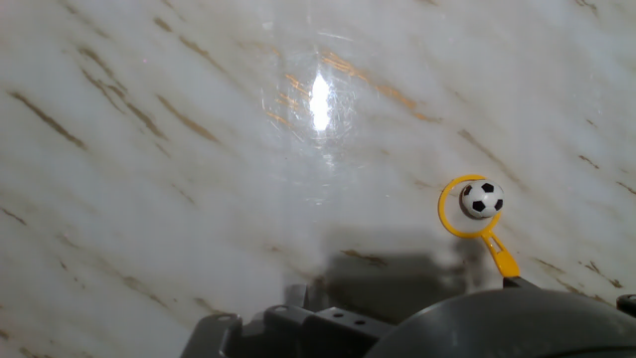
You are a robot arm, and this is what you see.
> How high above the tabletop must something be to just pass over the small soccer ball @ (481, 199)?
34mm
